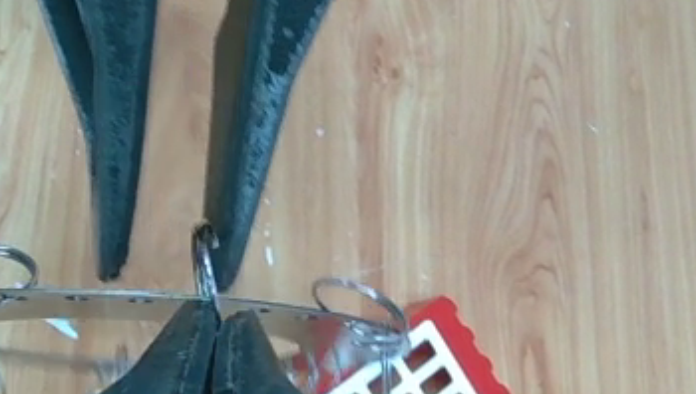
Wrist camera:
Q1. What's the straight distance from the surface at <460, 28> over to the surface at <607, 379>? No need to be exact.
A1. 207 mm

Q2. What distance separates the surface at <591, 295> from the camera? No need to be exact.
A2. 483 mm

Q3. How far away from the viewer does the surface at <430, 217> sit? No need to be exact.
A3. 449 mm

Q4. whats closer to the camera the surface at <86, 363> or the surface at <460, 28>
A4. the surface at <86, 363>

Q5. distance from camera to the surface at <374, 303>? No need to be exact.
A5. 421 mm

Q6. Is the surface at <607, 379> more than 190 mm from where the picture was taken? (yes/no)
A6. yes

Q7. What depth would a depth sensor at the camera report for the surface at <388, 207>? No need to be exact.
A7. 438 mm

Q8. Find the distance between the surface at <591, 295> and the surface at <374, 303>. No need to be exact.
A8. 135 mm

